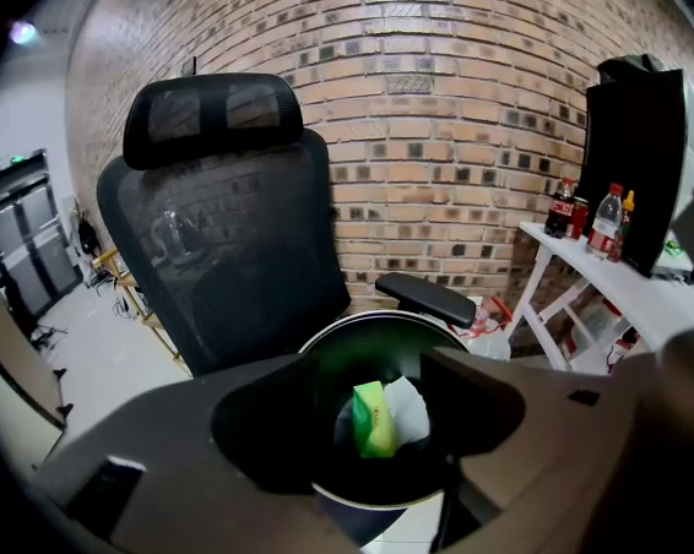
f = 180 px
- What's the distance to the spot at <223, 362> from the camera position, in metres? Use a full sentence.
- The camera is separated from the spot at <223, 362> by 0.350 metres.
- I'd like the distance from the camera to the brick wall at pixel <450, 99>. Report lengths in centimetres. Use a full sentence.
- From the lens, the brick wall at pixel <450, 99> is about 30.3 centimetres away.
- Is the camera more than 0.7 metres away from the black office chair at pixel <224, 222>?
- nope
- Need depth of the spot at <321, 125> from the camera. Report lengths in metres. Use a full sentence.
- In this image, the depth of the spot at <321, 125> is roughly 0.422 metres.
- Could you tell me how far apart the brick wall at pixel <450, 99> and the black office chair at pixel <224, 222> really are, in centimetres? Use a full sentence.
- The black office chair at pixel <224, 222> lies at a distance from the brick wall at pixel <450, 99> of about 61.4 centimetres.
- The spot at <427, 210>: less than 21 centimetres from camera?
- nope
